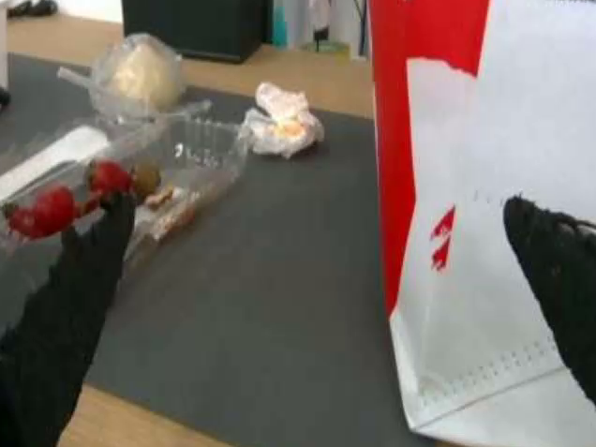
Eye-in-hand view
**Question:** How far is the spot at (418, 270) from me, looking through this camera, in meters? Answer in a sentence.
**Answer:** In camera coordinates, the spot at (418, 270) has a depth of 0.215 m.

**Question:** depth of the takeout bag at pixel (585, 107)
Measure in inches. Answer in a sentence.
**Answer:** In this image, the depth of the takeout bag at pixel (585, 107) is roughly 6.5 in.

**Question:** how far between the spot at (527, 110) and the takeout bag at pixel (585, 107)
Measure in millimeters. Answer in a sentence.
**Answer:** The spot at (527, 110) and the takeout bag at pixel (585, 107) are 19 mm apart.

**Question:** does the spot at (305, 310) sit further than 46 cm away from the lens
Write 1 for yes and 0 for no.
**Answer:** 0

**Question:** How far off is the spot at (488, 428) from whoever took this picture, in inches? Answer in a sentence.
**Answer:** The spot at (488, 428) has a depth from the camera of 8.6 in.

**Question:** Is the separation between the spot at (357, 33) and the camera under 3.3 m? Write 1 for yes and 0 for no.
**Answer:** 1

